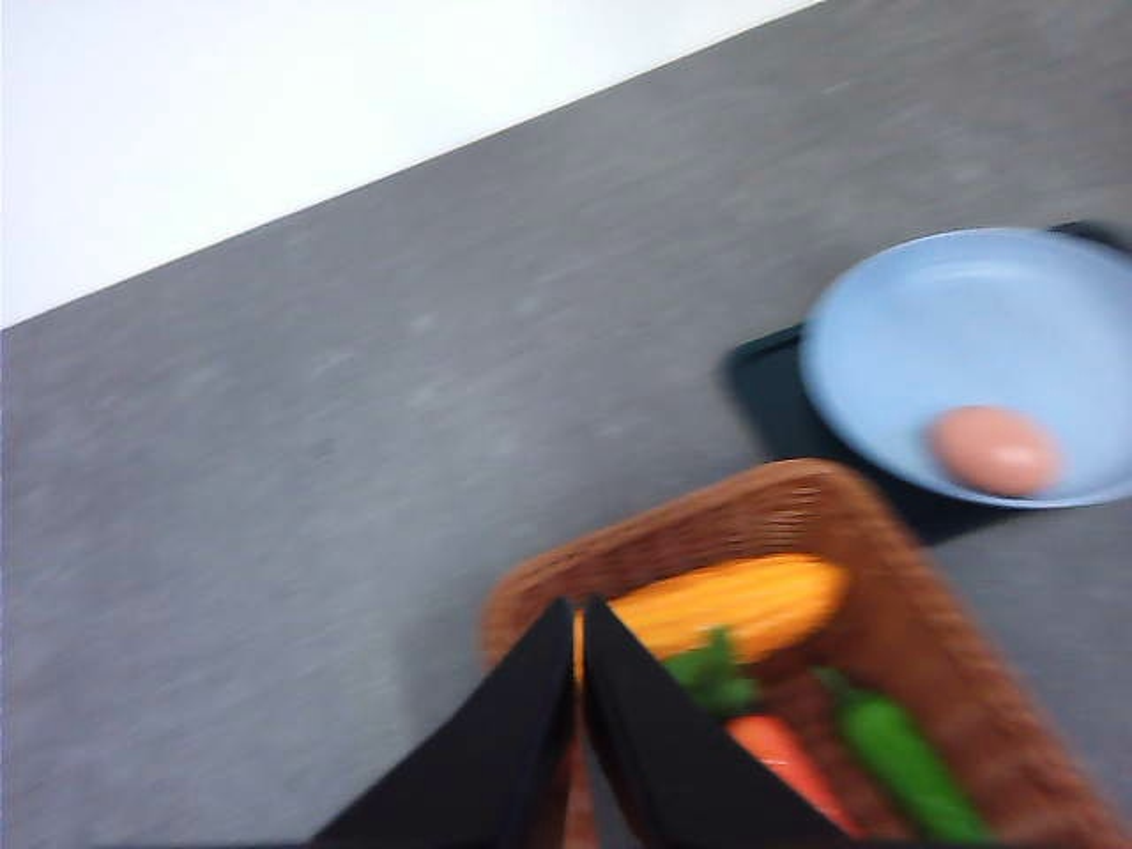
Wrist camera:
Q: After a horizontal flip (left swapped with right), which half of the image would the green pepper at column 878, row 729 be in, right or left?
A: left
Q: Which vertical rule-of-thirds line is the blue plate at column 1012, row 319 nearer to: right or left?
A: right
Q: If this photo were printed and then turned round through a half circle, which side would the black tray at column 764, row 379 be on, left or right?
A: left
